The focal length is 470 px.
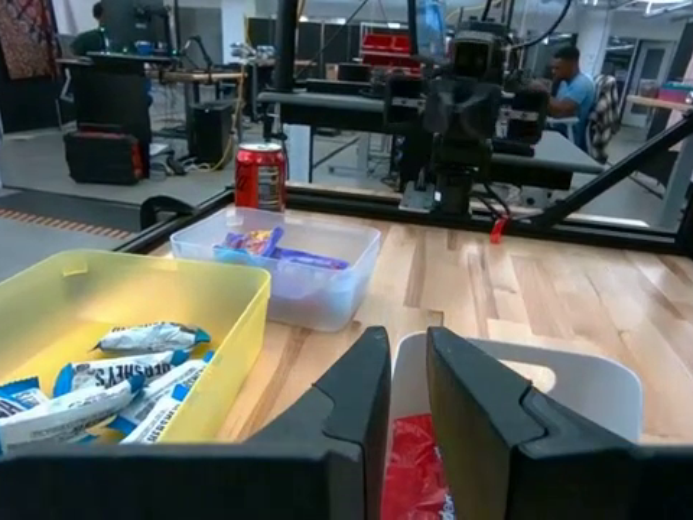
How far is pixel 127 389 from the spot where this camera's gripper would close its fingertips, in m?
0.258

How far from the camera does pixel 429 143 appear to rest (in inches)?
40.15

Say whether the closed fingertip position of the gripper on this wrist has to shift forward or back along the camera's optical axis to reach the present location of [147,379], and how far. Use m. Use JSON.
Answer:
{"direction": "forward", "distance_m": 0.231}

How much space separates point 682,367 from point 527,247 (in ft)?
0.972

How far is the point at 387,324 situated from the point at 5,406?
0.298 m

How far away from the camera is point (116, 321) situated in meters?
0.427

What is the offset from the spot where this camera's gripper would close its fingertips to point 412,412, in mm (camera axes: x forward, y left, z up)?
(185, -27, -76)

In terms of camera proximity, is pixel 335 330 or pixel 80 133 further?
pixel 80 133

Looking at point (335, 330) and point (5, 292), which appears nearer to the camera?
point (5, 292)

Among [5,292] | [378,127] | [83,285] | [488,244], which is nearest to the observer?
[5,292]

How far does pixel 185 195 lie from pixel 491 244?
3.454 m

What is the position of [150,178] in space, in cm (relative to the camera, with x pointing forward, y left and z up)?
(417.7, 171.1, 71.5)

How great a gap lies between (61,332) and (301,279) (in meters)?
0.205

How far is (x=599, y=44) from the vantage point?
3871 mm

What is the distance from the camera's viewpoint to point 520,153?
3.351 feet

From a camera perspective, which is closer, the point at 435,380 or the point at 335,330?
the point at 435,380

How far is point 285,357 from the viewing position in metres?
0.394

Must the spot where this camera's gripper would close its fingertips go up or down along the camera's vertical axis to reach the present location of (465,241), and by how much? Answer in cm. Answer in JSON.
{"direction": "up", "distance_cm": 4.7}

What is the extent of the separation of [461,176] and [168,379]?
531 millimetres

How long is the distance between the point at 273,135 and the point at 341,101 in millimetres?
225

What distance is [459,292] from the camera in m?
0.527

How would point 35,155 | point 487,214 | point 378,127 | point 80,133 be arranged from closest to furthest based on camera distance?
point 487,214, point 378,127, point 80,133, point 35,155

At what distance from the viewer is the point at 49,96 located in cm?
530.1

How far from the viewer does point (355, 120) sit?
1.075 m

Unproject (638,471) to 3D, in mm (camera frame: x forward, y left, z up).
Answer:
(35, -23, -16)

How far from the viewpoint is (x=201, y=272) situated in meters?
0.403

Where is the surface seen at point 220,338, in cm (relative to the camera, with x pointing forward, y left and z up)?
(41.1, 10.9, -6.8)
